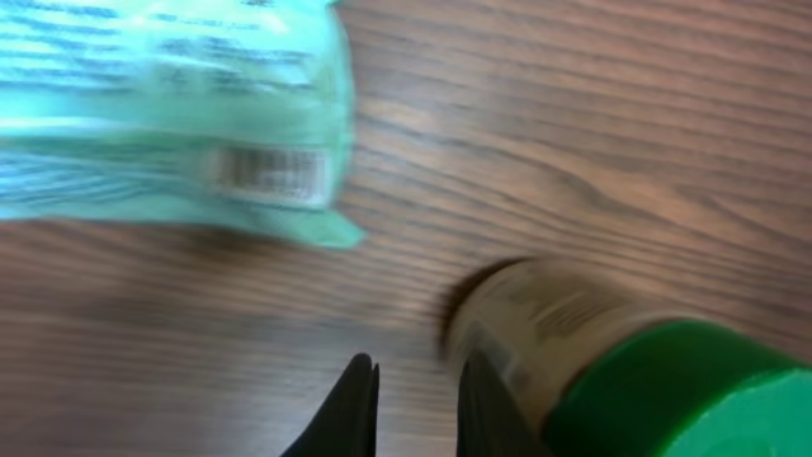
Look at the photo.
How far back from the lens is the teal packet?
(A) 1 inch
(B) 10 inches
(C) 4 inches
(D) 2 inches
(C) 4 inches
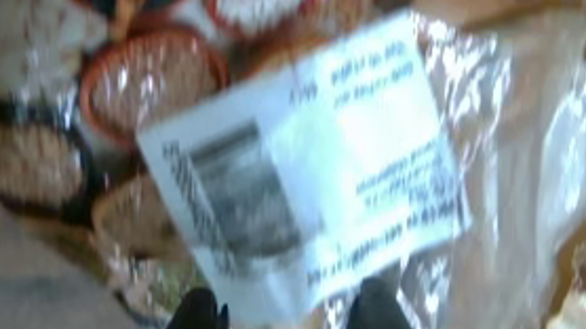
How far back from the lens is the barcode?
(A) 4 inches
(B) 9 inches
(A) 4 inches
